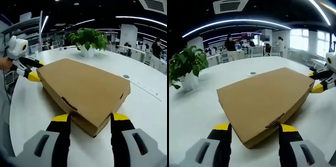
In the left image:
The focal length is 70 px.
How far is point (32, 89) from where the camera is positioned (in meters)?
0.290

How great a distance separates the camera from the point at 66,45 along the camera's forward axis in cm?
275.3

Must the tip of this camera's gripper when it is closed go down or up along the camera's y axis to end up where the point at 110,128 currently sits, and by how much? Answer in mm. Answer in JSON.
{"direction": "down", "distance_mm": 63}

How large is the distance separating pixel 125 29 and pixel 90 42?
5.584m

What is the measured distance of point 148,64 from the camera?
1.841m

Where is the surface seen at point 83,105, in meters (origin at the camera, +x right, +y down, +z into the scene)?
(0.000, 0.034, 0.110)

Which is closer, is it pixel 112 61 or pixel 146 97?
pixel 146 97

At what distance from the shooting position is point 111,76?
0.575ft

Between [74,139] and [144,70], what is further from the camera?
[144,70]

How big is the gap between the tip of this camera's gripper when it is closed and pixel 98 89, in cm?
4.3

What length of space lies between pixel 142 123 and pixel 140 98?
11.9 cm

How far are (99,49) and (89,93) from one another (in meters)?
0.633

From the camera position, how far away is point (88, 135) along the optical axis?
0.473 ft

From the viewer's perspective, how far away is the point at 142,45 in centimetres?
323.0

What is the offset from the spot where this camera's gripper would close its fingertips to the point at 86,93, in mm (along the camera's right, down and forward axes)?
(-18, -35, 5)

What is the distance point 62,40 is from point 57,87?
21.046 ft

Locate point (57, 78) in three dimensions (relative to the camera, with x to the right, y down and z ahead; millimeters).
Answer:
(-65, -12, 177)

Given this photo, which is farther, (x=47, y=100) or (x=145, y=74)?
(x=145, y=74)

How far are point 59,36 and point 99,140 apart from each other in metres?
7.127

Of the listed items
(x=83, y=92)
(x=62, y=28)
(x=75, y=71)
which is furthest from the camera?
(x=62, y=28)

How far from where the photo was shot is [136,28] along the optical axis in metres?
3.236

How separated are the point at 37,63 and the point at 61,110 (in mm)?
215

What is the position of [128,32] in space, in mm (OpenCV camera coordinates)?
(3147, -3728, 3611)

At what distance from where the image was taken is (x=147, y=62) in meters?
1.863

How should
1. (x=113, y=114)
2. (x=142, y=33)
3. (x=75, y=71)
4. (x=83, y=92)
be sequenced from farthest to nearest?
(x=142, y=33)
(x=75, y=71)
(x=83, y=92)
(x=113, y=114)

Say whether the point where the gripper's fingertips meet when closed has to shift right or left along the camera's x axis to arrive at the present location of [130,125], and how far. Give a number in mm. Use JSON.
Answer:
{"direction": "right", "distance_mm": 31}

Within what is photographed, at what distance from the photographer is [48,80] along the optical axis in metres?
0.175
